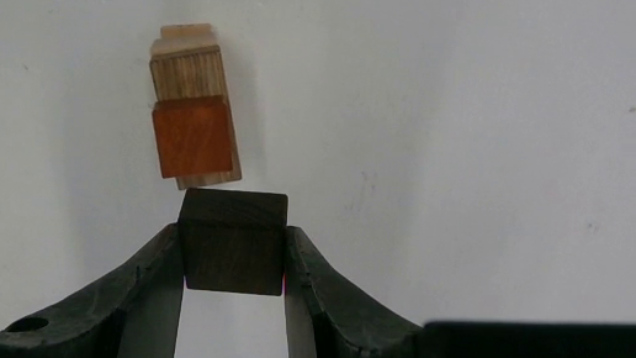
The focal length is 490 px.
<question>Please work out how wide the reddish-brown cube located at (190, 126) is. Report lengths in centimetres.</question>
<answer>3.0 cm</answer>
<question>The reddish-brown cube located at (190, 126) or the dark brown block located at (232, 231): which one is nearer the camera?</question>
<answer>The dark brown block</answer>
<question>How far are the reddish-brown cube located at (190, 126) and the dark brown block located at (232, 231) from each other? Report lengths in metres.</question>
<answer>0.072 m</answer>
